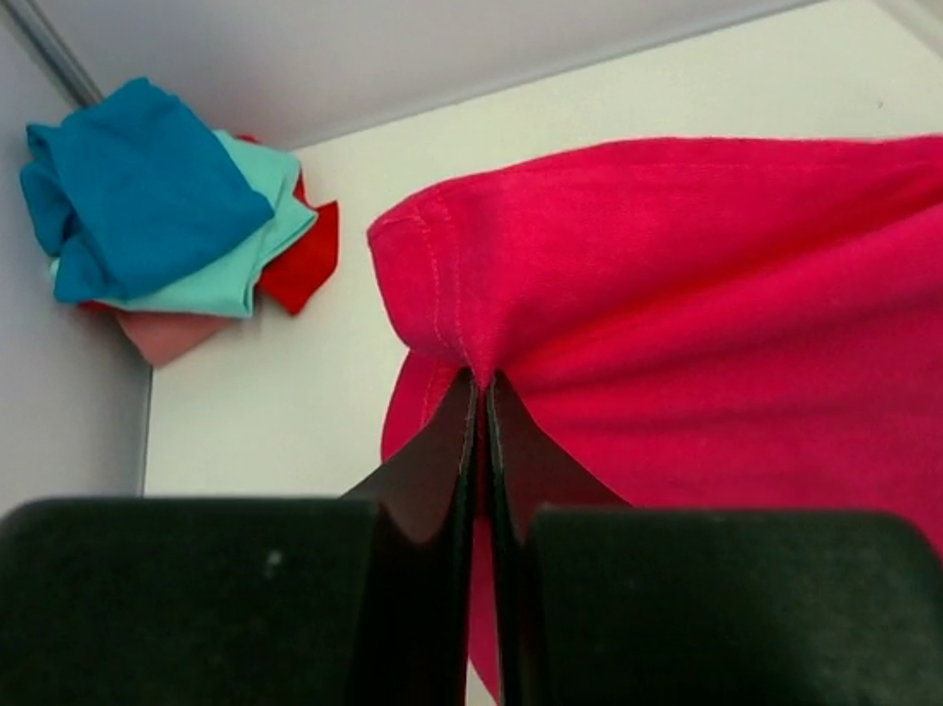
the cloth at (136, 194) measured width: 0.177 m
